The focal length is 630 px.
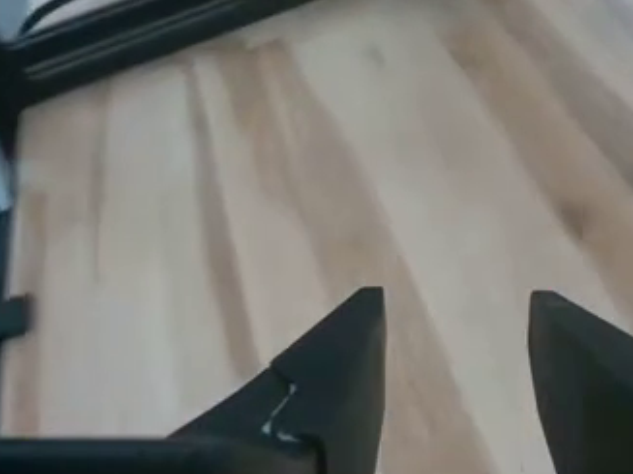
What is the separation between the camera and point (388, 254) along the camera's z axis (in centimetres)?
34.9

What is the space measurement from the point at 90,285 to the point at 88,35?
0.805ft

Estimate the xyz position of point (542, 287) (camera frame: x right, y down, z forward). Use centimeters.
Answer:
(11.6, 2.6, 31.1)

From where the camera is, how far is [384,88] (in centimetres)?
42.9

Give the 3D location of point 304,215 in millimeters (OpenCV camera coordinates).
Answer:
(-6, -13, 383)

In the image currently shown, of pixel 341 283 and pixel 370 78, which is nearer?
pixel 341 283

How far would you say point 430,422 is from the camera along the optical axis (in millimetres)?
290

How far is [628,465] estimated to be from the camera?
0.067m

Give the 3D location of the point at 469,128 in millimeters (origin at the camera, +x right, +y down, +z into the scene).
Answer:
(97, -69, 387)

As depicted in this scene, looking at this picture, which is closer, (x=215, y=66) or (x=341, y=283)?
(x=341, y=283)

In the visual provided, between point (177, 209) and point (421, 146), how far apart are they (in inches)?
6.32

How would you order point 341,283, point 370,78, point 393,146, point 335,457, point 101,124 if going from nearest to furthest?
point 335,457
point 341,283
point 393,146
point 370,78
point 101,124

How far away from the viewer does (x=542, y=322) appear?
0.306ft

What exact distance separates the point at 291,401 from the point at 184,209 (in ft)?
1.169

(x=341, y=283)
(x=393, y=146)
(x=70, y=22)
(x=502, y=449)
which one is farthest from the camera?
(x=70, y=22)

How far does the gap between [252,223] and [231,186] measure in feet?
0.124

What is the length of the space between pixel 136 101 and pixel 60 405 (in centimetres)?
23.8

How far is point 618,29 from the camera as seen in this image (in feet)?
1.312

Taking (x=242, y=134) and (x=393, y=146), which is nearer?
(x=393, y=146)

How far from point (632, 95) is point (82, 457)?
0.400m

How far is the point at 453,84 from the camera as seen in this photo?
41.2 cm

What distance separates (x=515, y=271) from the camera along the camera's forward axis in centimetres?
32.1

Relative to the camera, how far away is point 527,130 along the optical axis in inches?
14.66
